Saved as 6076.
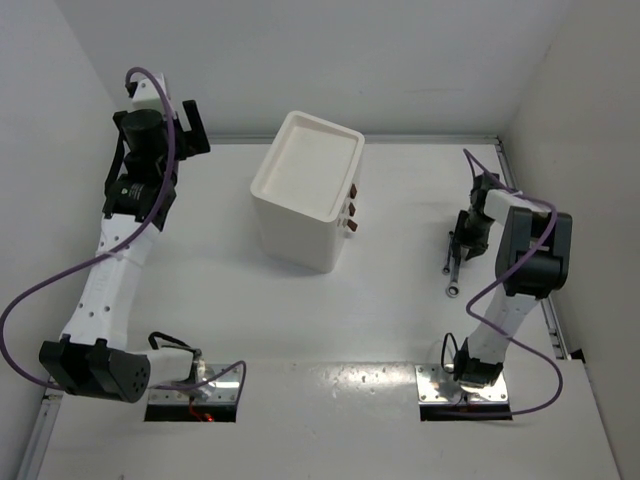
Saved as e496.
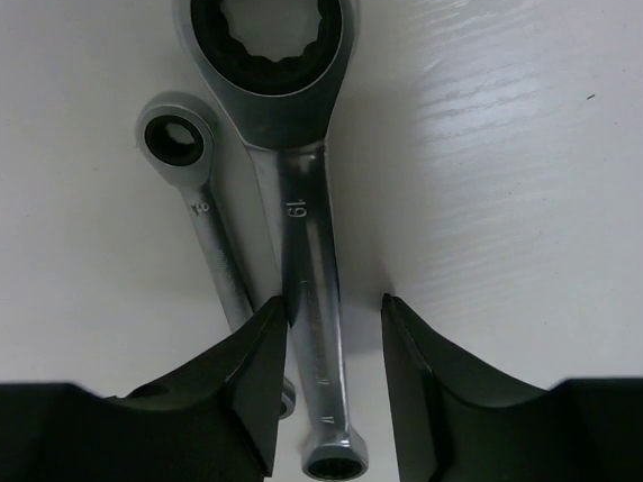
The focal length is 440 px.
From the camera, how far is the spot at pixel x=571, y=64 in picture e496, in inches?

Approx. 3.8 inches.

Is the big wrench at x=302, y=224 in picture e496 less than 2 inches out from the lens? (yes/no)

No.

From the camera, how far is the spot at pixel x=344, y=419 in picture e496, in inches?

Approx. 7.1 inches.

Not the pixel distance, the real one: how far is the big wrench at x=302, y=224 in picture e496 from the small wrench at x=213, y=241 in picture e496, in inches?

Approx. 1.1 inches.

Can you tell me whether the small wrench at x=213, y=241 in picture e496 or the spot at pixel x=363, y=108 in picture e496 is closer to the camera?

The spot at pixel x=363, y=108 in picture e496.

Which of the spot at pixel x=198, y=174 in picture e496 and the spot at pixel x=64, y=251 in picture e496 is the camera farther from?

The spot at pixel x=64, y=251 in picture e496.

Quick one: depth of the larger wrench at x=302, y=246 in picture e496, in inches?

Approx. 4.8 inches.

